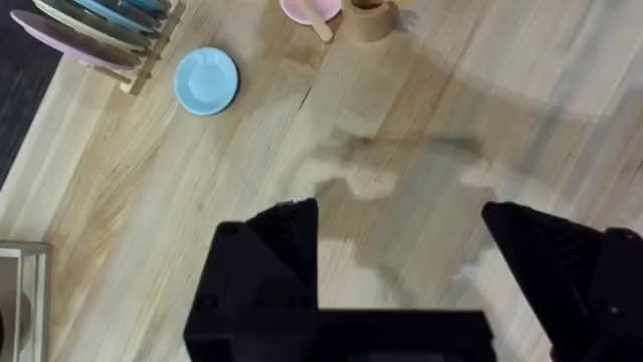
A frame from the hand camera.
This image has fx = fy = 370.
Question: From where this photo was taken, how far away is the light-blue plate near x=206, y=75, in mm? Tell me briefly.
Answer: The light-blue plate near x=206, y=75 has a depth from the camera of 431 mm.

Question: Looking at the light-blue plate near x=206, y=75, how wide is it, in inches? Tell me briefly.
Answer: The span of the light-blue plate near x=206, y=75 from edge to edge is 3.1 in.

